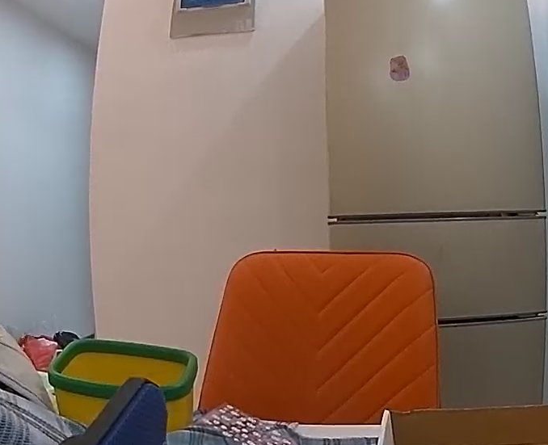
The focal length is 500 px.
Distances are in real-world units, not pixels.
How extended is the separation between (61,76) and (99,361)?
3.40m

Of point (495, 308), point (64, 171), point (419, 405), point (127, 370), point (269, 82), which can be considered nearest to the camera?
point (127, 370)

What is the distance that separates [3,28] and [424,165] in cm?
292.1

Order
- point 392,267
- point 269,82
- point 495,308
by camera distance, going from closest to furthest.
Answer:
point 392,267 < point 495,308 < point 269,82

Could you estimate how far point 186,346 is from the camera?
5.655 feet

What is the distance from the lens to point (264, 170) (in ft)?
5.49

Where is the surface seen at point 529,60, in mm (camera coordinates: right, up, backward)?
(604, 407, -1050)

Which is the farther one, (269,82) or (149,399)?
(269,82)

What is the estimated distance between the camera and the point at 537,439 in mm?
378

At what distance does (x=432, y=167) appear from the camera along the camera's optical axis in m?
1.08

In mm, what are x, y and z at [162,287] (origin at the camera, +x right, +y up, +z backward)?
(-402, -228, -1739)

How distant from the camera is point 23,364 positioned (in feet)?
1.41

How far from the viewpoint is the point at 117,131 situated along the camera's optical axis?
1.77 m

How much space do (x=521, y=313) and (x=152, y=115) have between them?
4.525 feet

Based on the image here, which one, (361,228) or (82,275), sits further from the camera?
(82,275)

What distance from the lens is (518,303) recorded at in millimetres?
1050

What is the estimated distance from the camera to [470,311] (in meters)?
1.07

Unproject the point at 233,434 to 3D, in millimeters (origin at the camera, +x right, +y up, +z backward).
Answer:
(-43, -190, -420)

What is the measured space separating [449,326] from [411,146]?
42.7 centimetres

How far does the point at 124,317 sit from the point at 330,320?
1.24 metres

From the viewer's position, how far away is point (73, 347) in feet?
1.53

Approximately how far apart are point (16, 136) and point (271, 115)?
215.6 centimetres

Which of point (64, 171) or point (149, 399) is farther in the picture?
point (64, 171)
